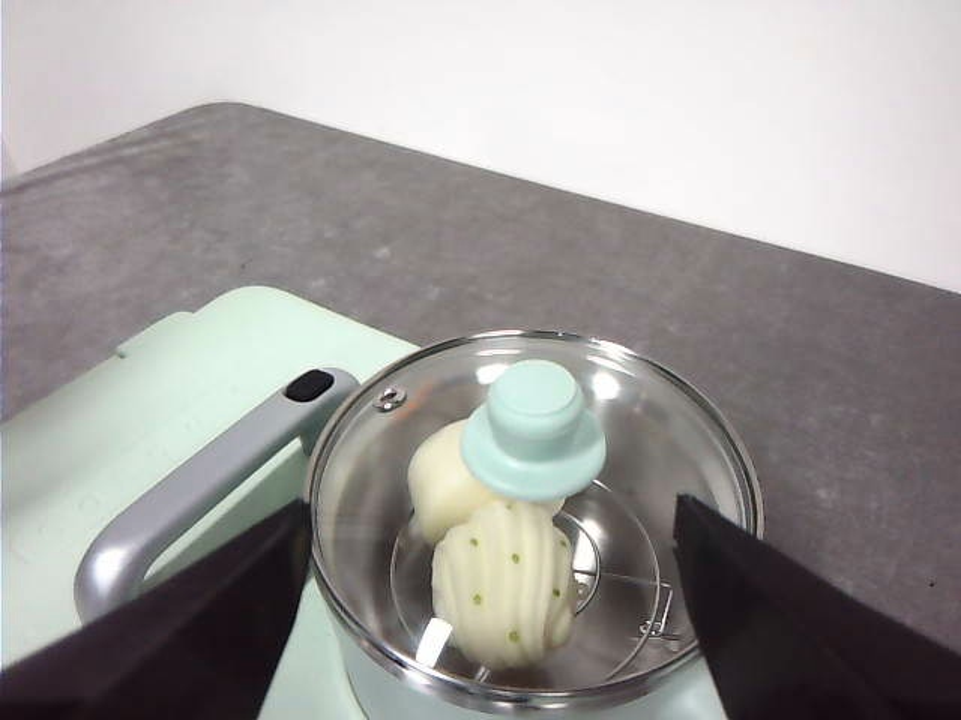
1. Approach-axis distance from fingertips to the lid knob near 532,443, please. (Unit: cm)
The lid knob near 532,443: 7.9 centimetres.
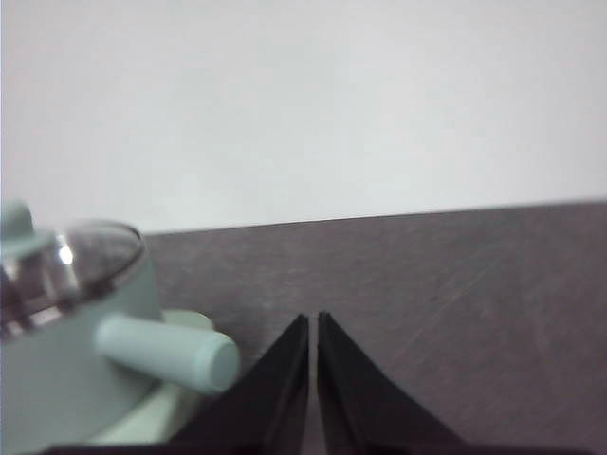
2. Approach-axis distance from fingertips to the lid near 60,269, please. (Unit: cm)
The lid near 60,269: 19.2 centimetres.
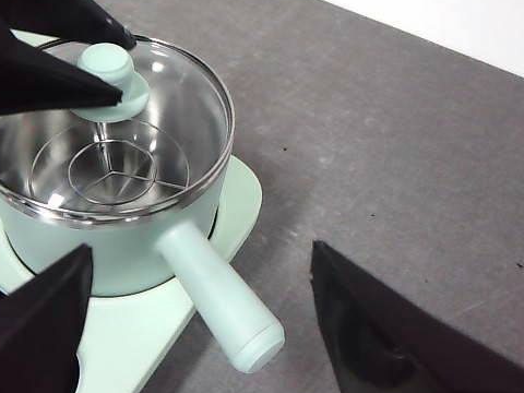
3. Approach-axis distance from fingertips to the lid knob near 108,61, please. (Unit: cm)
The lid knob near 108,61: 16.0 centimetres.
